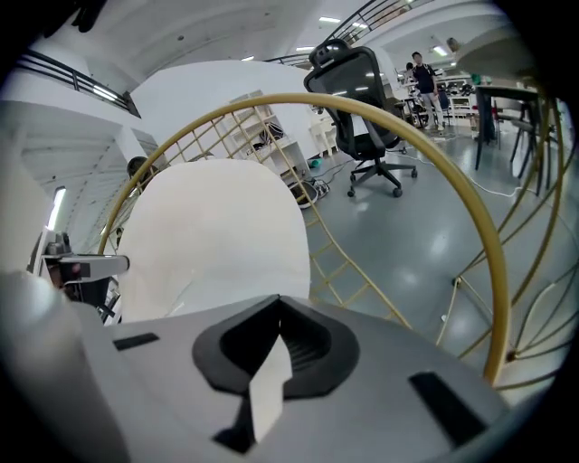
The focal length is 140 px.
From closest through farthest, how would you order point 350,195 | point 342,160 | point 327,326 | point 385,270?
point 327,326
point 385,270
point 350,195
point 342,160

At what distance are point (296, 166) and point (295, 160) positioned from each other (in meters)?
0.180

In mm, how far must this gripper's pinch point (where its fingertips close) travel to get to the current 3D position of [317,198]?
1320

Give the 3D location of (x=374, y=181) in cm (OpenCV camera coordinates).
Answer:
(86.3, -46.3, 111.6)

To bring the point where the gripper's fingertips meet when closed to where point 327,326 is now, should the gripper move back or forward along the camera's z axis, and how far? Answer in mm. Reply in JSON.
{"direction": "back", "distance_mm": 40}

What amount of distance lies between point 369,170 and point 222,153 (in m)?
2.493

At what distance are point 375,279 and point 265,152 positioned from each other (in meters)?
2.334

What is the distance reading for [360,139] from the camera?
0.736 meters

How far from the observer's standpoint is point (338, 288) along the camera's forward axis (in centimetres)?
60.0

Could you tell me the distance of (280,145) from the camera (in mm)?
2159

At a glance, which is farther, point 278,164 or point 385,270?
point 278,164

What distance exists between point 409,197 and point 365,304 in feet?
2.719

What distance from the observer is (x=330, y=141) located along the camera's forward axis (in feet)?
8.952

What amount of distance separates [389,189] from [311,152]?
2.470 metres

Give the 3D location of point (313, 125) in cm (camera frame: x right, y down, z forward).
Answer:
(69.3, -239.9, 263.4)

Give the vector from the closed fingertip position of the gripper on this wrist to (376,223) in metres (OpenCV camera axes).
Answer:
(0.589, -0.092, 0.645)

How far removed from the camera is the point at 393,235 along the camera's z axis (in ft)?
2.069

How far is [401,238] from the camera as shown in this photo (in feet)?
1.938

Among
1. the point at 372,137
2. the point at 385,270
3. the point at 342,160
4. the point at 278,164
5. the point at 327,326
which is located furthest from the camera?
the point at 278,164

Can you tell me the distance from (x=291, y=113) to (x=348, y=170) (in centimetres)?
197.8

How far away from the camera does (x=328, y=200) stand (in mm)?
1243

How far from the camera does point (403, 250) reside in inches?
21.10

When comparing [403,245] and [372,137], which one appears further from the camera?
[372,137]

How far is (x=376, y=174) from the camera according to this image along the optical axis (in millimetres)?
1180

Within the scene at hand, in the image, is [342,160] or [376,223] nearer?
[376,223]

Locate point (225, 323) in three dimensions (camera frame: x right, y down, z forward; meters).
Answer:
(-0.036, 0.058, 0.071)

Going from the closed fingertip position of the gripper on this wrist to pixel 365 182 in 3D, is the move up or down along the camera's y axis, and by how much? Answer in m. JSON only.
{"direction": "up", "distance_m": 0.523}
